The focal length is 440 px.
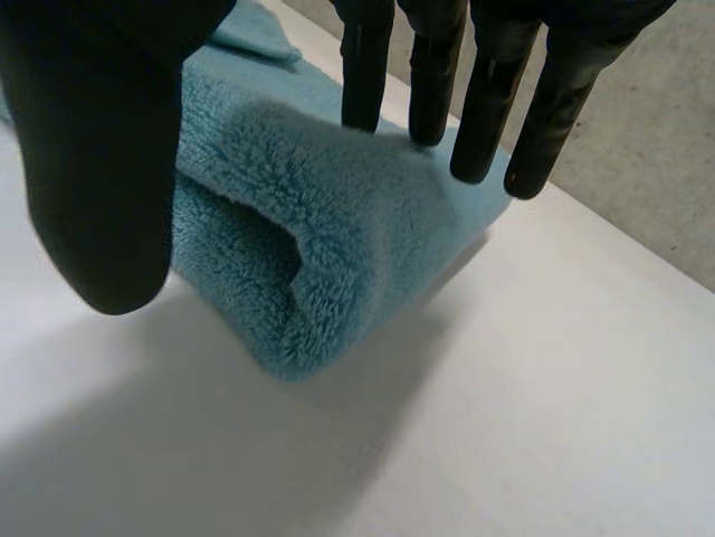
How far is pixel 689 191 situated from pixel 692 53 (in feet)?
0.509

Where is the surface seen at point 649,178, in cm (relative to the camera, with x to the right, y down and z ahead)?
(36.6, -10.7, 54.0)

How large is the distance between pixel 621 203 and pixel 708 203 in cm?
8.9

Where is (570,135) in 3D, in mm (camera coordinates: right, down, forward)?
(282, -168, 570)

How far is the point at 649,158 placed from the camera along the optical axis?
53.4cm

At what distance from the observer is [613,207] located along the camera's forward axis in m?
0.568

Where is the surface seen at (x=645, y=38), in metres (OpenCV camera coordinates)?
(0.337, -0.261, 0.503)

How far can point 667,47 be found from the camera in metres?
0.496

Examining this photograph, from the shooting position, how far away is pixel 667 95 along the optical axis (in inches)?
19.99

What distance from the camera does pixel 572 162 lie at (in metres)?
0.578

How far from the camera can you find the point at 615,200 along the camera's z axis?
565 mm

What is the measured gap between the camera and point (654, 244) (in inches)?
21.95

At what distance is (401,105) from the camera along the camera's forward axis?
0.578 m

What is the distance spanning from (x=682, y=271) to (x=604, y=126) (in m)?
0.206

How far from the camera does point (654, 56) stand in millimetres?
504

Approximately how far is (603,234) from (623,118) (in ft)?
0.479
